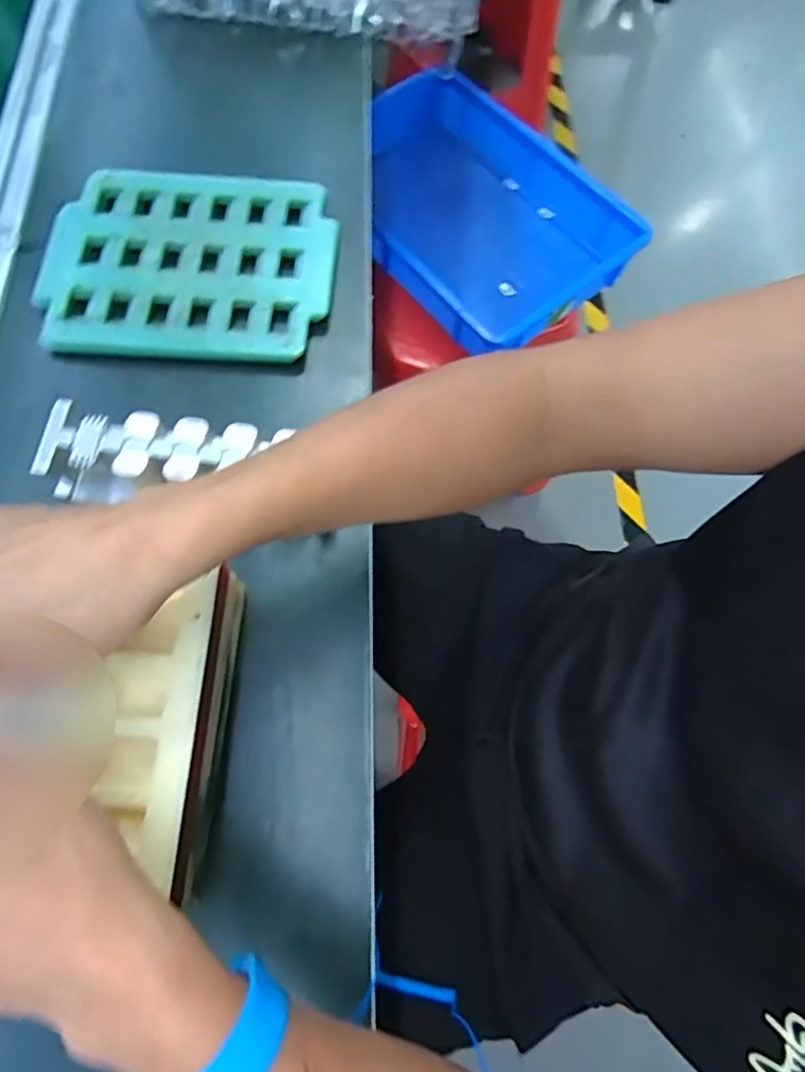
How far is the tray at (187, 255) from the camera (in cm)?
48.8
